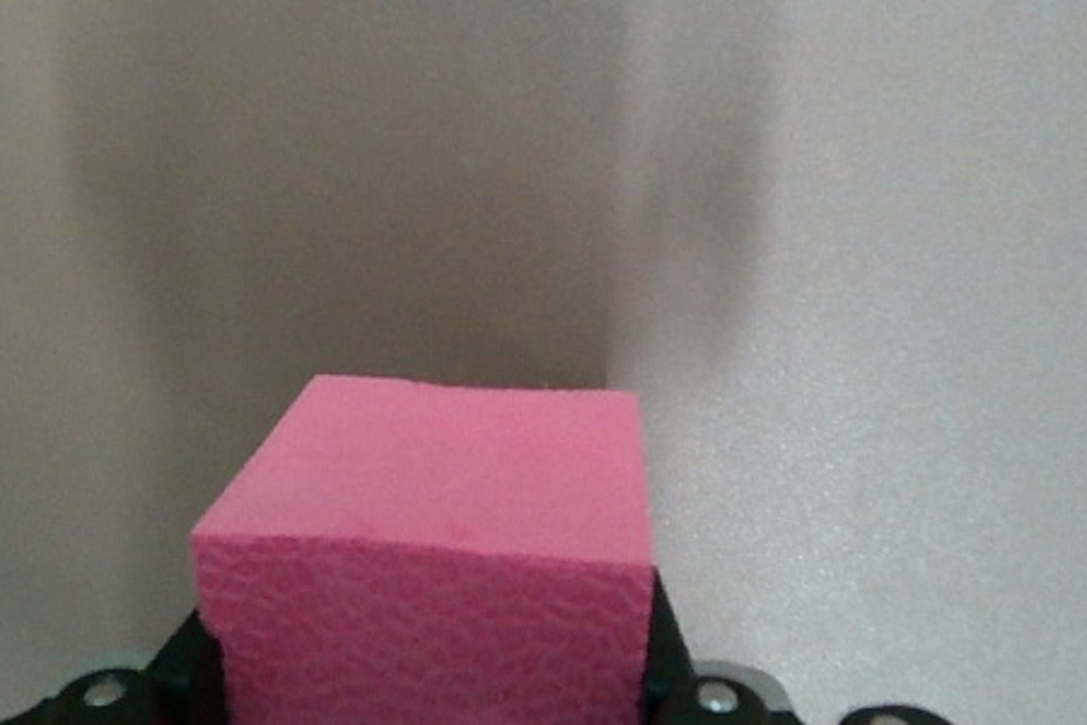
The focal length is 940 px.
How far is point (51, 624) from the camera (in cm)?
23.8
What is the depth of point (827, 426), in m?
0.195
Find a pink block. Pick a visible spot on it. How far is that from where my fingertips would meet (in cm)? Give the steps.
Where the fingertips would meet: pixel (444, 637), depth ≈ 16.4 cm
Pink block: pixel (423, 564), depth ≈ 11.8 cm
Forward = object depth - fingertip depth = 11.8 - 16.4 = -4.6 cm
Right of the fingertips ≈ 0.0 cm
Down from the fingertips ≈ -2.7 cm
Total distance = √(forward² + right² + down²) = √((-4.6)² + 0.0² + (-2.7)²) = 5.3 cm
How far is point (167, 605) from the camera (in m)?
0.230
